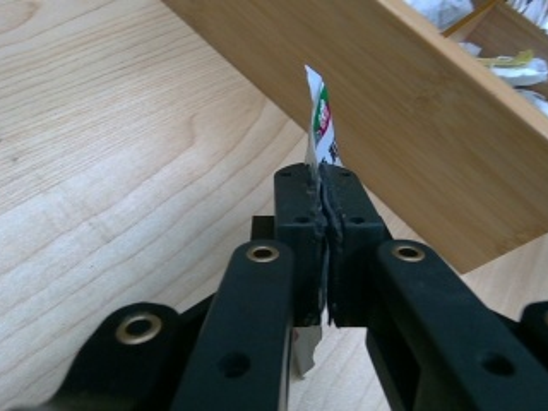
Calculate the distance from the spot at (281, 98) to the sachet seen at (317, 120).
4.1 inches

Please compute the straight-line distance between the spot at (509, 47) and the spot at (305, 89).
4.1 inches

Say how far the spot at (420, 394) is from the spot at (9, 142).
6.3 inches

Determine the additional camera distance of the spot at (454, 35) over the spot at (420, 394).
3.8 inches

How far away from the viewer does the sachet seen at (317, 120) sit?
3.7 inches

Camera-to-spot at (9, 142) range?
5.7 inches

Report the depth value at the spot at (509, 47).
7.0 inches

